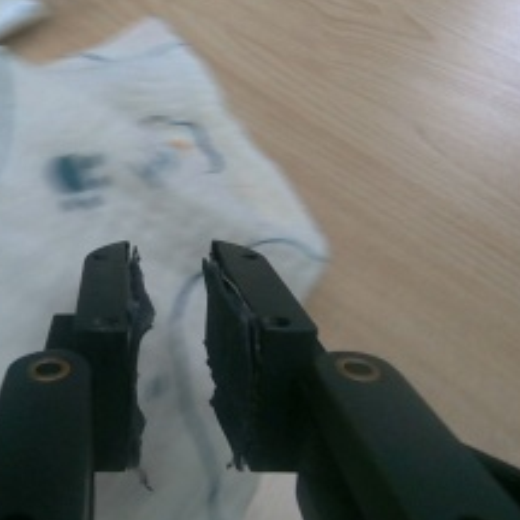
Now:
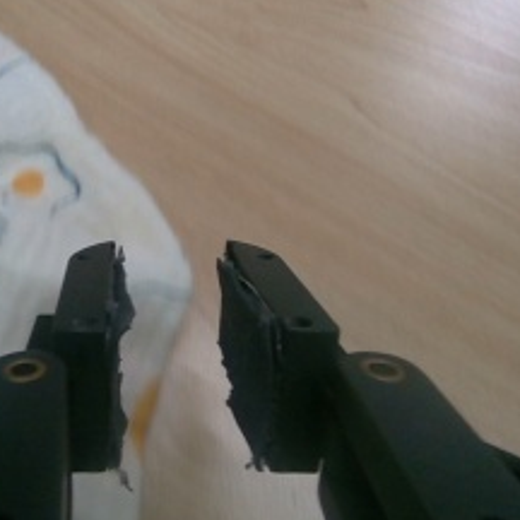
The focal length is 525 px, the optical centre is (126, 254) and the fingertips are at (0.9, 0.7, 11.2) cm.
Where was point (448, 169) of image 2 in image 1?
[513, 200]
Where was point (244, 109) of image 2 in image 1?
[312, 133]
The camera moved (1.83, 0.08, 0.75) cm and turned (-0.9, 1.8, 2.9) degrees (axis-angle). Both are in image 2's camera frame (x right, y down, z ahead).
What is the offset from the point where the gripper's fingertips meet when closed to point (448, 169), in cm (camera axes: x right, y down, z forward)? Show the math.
Match in image 1: (513, 200)
Lens distortion: small
Corrected for the turn = (513, 200) rotated by (0.9, -1.8, -2.9) degrees = (486, 174)
Shift in x = 486 - 448 = 38 px
Pixels from centre = 486 - 126 = 360 px
Depth = (focal length × move right - pixels from centre × move ahead) / shift = (525 × 1.83 - 360 × 0.75) / 38 = (960.75 - 270) / 38 = 690.75 / 38 = 18.2 cm
Right of the camera = (x - centre x) × depth / focal length = (448 - 126) × 18.2 / 525 = 11.2 cm
Down from the camera = (y - centre y) × depth / focal length = (169 - 254) × 18.2 / 525 = -2.9 cm
Offset = (right, down, depth) - fingertips = (11.2, -2.9, 18.2) - (0.9, 0.7, 11.2) = (10.3, -3.6, 7.0) cm
Is that point where the fingertips would close? no
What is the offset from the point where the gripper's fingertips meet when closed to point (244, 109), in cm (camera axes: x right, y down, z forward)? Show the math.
Match in image 1: (312, 133)
Lens distortion: small
Corrected for the turn = (312, 133) rotated by (0.9, -1.8, -2.9) degrees = (288, 117)
Shift in x = 288 - 244 = 44 px
Pixels from centre = 288 - 126 = 162 px
Depth = (focal length × move right - pixels from centre × move ahead) / shift = (525 × 1.83 - 162 × 0.75) / 44 = (960.75 - 121.5) / 44 = 839.25 / 44 = 19.1 cm
Right of the camera = (x - centre x) × depth / focal length = (244 - 126) × 19.1 / 525 = 4.3 cm
Down from the camera = (y - centre y) × depth / focal length = (109 - 254) × 19.1 / 525 = -5.3 cm
Offset = (right, down, depth) - fingertips = (4.3, -5.3, 19.1) - (0.9, 0.7, 11.2) = (3.4, -6.0, 7.9) cm
Is that point where the fingertips would close? no
